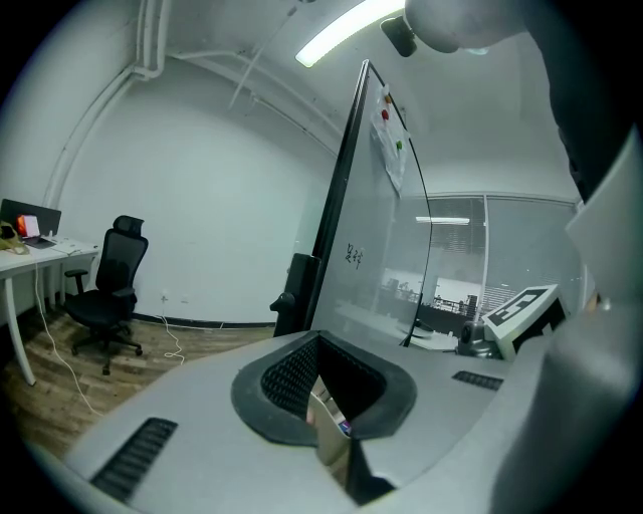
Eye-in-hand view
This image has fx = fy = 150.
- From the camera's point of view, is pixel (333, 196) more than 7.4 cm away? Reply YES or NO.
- YES
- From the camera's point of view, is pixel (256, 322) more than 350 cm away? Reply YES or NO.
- NO
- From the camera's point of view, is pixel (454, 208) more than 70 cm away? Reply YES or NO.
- YES
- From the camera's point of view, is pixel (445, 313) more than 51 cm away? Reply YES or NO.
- YES
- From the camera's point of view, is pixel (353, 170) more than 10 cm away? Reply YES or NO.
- YES
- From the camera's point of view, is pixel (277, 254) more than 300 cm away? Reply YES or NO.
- NO
